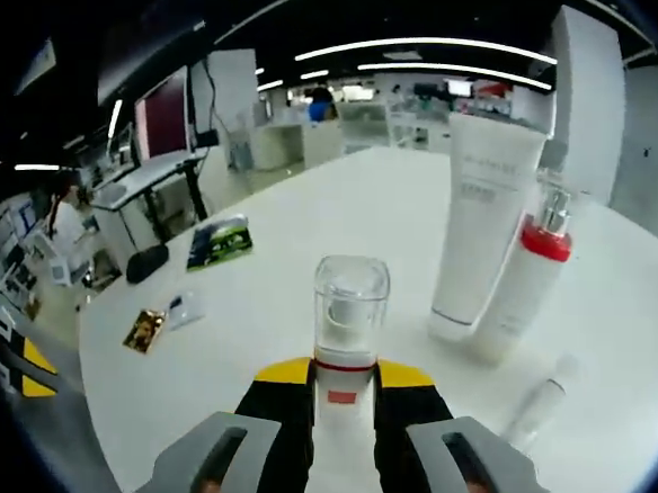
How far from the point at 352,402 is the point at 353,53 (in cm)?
593.9

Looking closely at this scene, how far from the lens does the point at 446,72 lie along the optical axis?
3586 millimetres

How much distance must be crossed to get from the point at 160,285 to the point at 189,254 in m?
0.078

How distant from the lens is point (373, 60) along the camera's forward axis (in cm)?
406.6

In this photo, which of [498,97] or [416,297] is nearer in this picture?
[416,297]

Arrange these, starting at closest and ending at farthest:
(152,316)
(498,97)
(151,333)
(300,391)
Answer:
(300,391) → (151,333) → (152,316) → (498,97)

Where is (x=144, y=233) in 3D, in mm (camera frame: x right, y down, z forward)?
(-1305, -99, 1313)

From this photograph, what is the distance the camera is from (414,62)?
12.392ft

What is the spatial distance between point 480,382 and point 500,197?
155 millimetres

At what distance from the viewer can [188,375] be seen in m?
0.181

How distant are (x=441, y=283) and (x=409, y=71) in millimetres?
5635

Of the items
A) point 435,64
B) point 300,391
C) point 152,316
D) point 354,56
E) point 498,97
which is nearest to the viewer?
point 300,391

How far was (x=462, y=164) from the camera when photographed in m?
0.120

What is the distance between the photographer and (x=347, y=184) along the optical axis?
571 mm

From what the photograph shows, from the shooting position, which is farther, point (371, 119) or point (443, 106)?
point (443, 106)

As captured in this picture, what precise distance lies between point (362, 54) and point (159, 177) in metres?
5.607

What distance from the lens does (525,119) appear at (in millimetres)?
3145

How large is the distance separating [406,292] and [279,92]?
5.245 m

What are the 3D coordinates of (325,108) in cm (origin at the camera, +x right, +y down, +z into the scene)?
(-7.2, -166.9, 254.1)

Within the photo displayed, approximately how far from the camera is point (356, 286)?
0.087m

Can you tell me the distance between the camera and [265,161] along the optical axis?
131.87 inches

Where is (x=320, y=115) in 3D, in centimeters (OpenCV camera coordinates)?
(-12.4, -159.4, 258.6)

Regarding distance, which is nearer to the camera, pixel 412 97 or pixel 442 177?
pixel 442 177
